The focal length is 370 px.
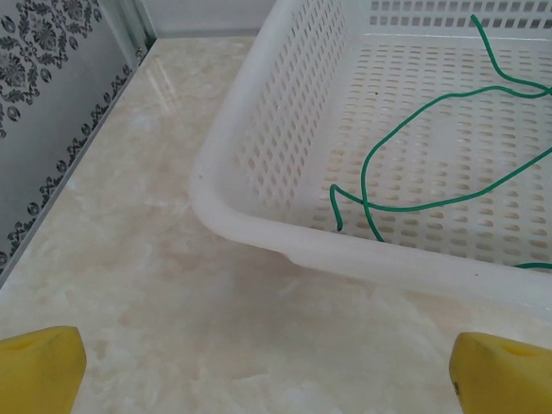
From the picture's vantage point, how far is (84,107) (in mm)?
440

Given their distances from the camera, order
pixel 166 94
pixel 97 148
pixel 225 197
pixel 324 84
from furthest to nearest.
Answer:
1. pixel 166 94
2. pixel 97 148
3. pixel 324 84
4. pixel 225 197

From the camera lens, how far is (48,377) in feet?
0.260

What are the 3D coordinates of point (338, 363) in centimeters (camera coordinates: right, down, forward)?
(3.8, 9.4, 22.4)

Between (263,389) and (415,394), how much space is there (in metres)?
0.087

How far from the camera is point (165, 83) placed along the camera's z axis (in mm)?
413

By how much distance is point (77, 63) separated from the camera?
16.77 inches

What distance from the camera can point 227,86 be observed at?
0.393 metres

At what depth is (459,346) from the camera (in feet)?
0.300

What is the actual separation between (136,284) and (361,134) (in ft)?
0.716

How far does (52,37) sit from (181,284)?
0.317 m

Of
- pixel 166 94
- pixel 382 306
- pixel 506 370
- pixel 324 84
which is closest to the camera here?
pixel 506 370

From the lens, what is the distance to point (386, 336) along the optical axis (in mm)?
229

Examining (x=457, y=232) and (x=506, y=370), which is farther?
(x=457, y=232)

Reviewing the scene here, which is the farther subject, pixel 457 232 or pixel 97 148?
pixel 97 148

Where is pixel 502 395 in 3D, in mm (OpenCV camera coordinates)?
(46, 39, 76)

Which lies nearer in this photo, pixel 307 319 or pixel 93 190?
pixel 307 319

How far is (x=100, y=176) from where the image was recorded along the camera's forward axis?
34.3cm

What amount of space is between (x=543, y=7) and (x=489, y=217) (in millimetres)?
222

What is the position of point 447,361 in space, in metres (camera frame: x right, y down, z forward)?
(0.100, 0.090, 0.217)

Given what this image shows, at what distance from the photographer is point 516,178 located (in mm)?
273

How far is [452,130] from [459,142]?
0.045 feet

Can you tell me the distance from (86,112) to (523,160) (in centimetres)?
45.3
